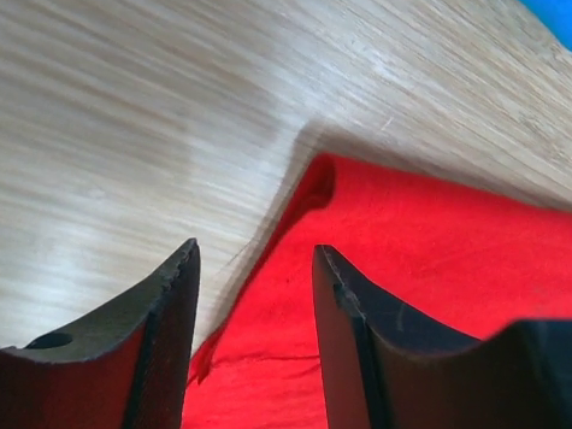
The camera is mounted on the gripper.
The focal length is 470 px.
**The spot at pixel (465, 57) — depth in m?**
0.159 meters

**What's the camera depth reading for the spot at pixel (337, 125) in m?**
0.165 meters

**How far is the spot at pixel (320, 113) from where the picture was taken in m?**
0.160 meters

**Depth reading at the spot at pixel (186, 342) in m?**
0.112 meters

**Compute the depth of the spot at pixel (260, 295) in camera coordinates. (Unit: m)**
0.212 meters

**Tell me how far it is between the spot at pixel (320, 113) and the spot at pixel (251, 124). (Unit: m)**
0.024 meters

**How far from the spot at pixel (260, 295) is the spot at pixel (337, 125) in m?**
0.087 meters

